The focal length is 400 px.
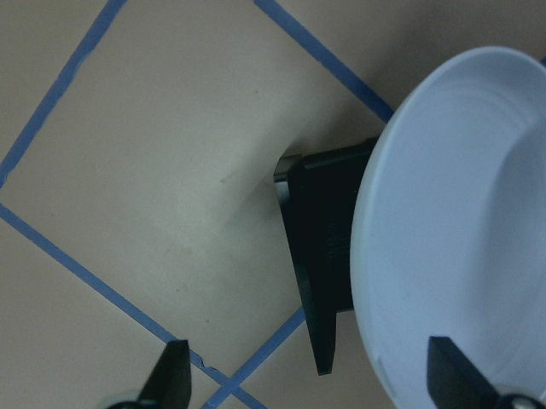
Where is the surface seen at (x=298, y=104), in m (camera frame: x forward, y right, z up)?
(0.264, 0.012, 0.066)

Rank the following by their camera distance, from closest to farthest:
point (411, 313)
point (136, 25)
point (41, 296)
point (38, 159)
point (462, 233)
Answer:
point (411, 313), point (462, 233), point (136, 25), point (38, 159), point (41, 296)

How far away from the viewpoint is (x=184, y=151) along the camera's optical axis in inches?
10.96

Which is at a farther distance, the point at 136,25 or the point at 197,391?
the point at 197,391

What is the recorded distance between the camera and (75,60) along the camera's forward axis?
10.45 inches

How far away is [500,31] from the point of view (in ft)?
0.807

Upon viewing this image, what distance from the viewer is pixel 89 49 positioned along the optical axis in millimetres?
263

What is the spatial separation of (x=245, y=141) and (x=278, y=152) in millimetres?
24

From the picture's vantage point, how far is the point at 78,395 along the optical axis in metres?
0.340

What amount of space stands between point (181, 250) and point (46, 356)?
6.10 inches

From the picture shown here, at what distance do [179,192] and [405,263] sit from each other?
0.163 metres

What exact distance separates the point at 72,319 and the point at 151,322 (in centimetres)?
6.4

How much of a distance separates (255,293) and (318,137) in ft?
0.418

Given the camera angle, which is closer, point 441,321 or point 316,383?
point 441,321

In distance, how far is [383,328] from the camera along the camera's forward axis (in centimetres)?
19.7

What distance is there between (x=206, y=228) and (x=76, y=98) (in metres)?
0.126

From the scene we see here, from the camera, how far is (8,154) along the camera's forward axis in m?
0.286

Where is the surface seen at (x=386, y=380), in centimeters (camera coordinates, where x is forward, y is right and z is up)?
(18.6, 5.0, -8.3)

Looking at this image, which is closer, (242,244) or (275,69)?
(275,69)

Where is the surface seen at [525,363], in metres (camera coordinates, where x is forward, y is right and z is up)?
(0.238, 0.147, -0.096)

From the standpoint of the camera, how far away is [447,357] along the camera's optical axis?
0.124 metres

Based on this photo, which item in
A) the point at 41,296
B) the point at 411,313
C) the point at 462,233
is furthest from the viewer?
the point at 41,296

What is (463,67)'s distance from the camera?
19.0 cm
